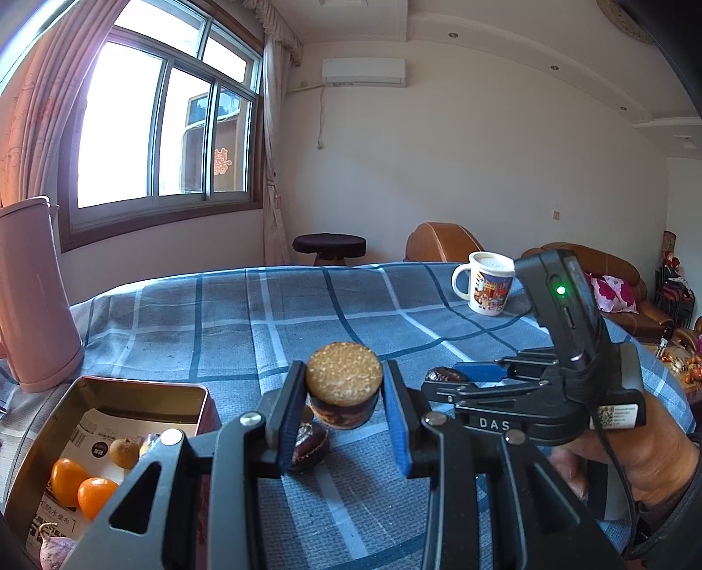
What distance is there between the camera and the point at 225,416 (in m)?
0.21

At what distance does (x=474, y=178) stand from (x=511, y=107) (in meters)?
0.98

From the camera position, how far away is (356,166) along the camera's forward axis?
2258 millimetres

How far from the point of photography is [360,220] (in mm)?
2434

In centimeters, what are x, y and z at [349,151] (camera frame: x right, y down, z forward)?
(6.1, -137.4, 221.8)

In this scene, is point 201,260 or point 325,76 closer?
point 201,260

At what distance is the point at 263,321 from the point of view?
1.168 ft

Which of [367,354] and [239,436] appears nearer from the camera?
[239,436]

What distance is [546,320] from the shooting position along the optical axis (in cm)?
10.8

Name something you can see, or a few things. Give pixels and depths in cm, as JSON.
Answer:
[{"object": "open tin box", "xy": [144, 385], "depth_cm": 16.5}, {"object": "dark skin", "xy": [311, 446], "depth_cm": 15.8}]

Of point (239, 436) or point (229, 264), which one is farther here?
point (229, 264)

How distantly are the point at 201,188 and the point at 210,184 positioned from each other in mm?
67

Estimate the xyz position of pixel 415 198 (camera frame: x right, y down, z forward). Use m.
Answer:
(0.666, -0.933, 2.285)

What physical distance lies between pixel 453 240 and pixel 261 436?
1.46 m

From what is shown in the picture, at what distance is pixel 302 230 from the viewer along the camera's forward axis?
253.6cm

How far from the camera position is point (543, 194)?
6.604 feet

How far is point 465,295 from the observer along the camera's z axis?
0.47 m

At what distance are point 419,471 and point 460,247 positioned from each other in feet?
4.64
